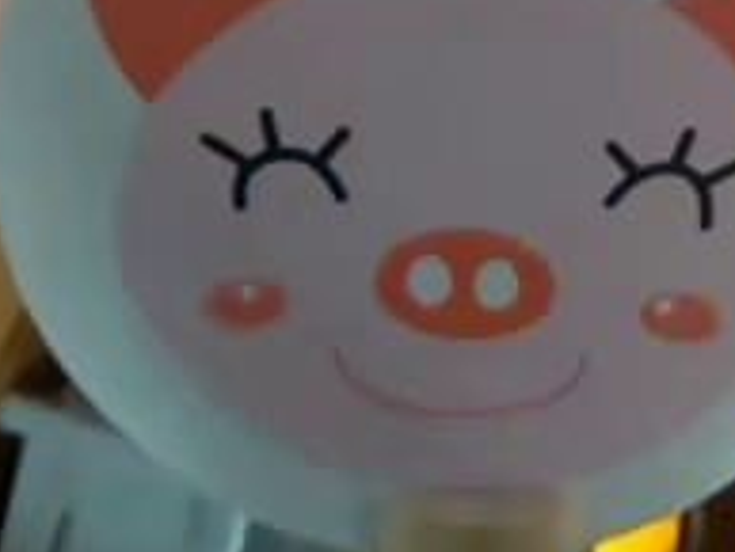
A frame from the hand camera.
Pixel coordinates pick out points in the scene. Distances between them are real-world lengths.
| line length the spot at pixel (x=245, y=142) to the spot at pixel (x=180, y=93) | 5 millimeters |
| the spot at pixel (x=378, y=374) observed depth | 79 millimeters |
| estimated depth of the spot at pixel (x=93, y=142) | 75 millimeters |
